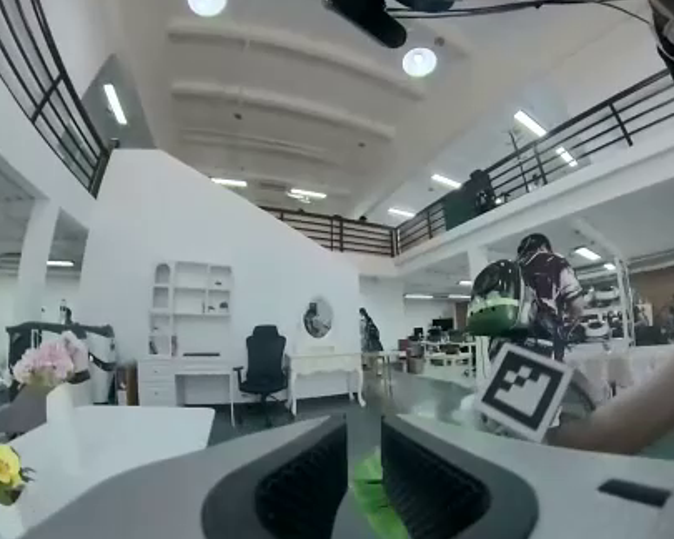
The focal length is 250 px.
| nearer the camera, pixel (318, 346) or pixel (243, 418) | pixel (243, 418) |
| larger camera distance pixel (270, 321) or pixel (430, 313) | pixel (430, 313) |
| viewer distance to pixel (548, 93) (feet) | 12 |
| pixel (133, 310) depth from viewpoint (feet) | 8 |
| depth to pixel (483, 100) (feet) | 13 |
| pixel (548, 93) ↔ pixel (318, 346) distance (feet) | 22 |
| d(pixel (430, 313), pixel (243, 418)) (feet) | 22 |
